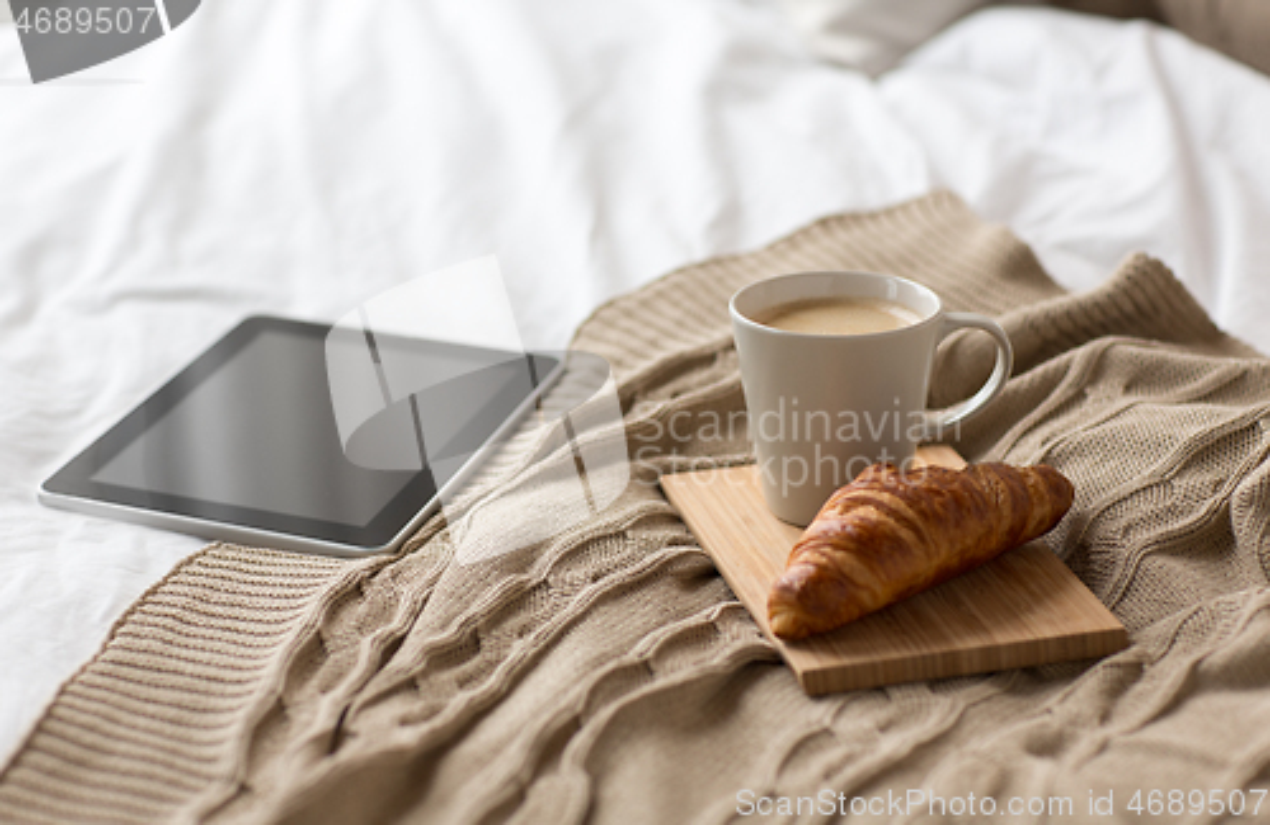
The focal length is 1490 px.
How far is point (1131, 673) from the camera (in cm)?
55.4
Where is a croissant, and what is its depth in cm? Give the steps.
Position in the image: (908, 539)
Edge pixels: (768, 597), (1062, 475)
Apparent size = sqrt((1062 - 768)**2 + (597 - 475)**2) = 318 px
Actual size ~ 12.1 cm
Depth = focal length * actual size / apparent size = 1490 * 12.1 / 318 = 56.7 cm
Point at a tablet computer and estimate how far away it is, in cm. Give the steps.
Position in the image: (295, 440)
Edge pixels: (41, 486), (554, 379)
Apparent size = sqrt((554 - 41)**2 + (486 - 379)**2) = 524 px
Actual size ~ 25.0 cm
Depth = focal length * actual size / apparent size = 1490 * 25.0 / 524 = 71.1 cm
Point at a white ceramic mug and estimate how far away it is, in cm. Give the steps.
Position in the image: (844, 384)
Edge pixels: (753, 437), (984, 316)
Apparent size = sqrt((984 - 753)**2 + (437 - 316)**2) = 261 px
Actual size ~ 10.8 cm
Depth = focal length * actual size / apparent size = 1490 * 10.8 / 261 = 61.7 cm
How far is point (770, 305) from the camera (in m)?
0.644
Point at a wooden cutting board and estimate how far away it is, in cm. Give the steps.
Position in the image: (915, 625)
Edge pixels: (666, 493), (1123, 646)
Apparent size = sqrt((1123 - 666)**2 + (646 - 493)**2) = 482 px
Actual size ~ 18.3 cm
Depth = focal length * actual size / apparent size = 1490 * 18.3 / 482 = 56.6 cm
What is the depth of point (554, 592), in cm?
60.4
